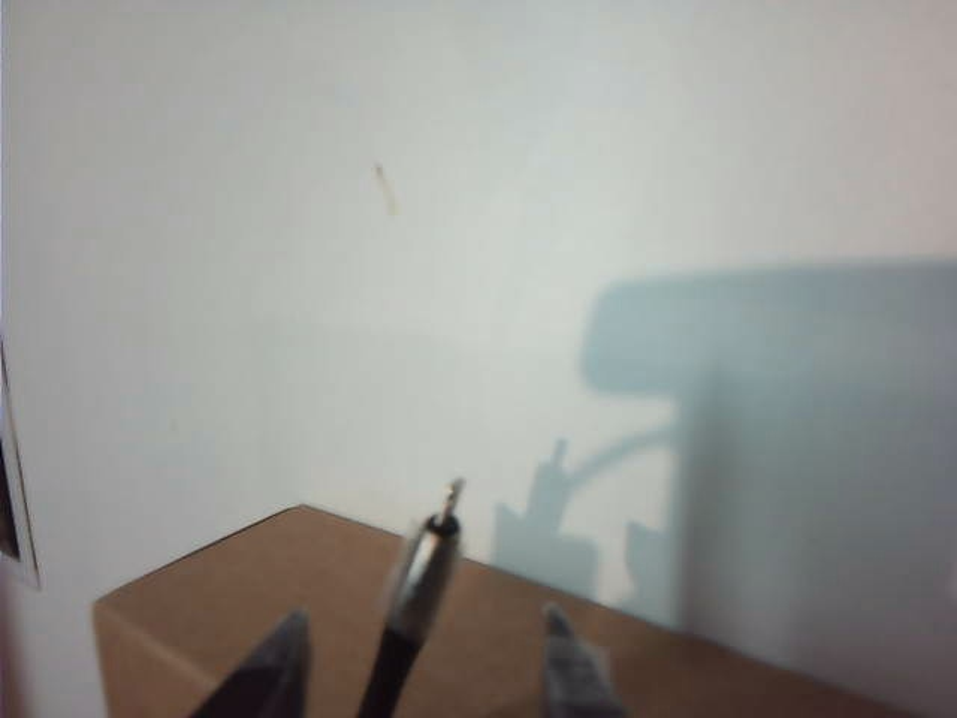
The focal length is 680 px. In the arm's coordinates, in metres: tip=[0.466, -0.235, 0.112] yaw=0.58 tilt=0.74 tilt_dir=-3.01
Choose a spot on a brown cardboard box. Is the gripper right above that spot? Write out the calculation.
Brown cardboard box: pixel (174, 628)
Where the gripper would land: (655, 485)
Error right in the image ≈ -0.083 m
Error up in the image ≈ -0.037 m
Image right, in the arm's axes = (cos(yaw), sin(yaw)) = (cos(0.58), sin(0.58)) = (0.836, 0.548)
Image up, in the arm's axes = (-sin(yaw), cos(yaw)) = (-0.548, 0.836)
Move = error right × image right + error up × image up = -0.083 × (0.836, 0.548) + (-0.037) × (-0.548, 0.836) = (-0.049, -0.076) m
New position = tip + move = (0.466, -0.235) + (-0.049, -0.076) = (0.417, -0.311) m
Length of the move = √((-0.049)² + (-0.076)²) = 0.090 m
Lined up (within 0.02 m)? 0.090 ≥ 0.02, so no
